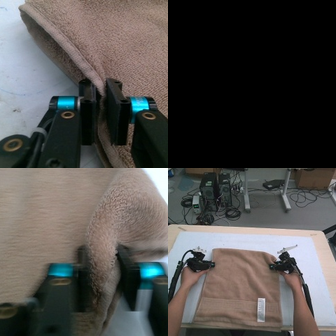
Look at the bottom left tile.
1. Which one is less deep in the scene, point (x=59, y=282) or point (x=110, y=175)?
Point (x=59, y=282)
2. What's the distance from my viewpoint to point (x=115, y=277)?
3.4 inches
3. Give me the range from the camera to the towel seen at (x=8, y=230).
5.3 inches
